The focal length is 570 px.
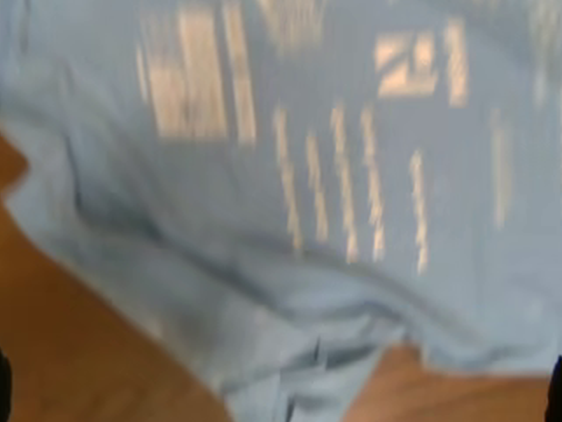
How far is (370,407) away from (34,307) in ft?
0.844

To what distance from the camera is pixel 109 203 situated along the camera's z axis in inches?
15.89

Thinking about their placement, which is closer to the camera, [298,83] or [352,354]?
[298,83]

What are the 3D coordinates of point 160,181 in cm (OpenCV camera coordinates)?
(-8.6, -2.1, 40.4)

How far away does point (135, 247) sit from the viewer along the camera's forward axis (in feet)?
1.339

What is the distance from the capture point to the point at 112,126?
1.303 ft

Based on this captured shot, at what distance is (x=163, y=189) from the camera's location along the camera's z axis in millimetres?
405

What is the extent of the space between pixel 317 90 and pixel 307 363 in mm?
200

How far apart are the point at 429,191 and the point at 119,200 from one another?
0.734 ft

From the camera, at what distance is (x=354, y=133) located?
0.408m

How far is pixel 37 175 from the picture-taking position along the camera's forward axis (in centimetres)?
39.8

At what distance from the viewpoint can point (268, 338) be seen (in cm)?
42.3

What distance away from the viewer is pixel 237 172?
0.407 meters

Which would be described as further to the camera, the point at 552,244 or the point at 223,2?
the point at 552,244

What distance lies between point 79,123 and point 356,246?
21.6 cm

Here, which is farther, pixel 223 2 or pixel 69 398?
pixel 69 398

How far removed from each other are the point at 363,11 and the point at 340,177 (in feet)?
0.394

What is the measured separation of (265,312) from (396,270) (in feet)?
0.332

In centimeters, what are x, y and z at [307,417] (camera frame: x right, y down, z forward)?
(2.0, 15.4, 43.5)

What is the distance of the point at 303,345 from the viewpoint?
42.6 cm

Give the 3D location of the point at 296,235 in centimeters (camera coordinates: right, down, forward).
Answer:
(1.2, 1.7, 41.5)
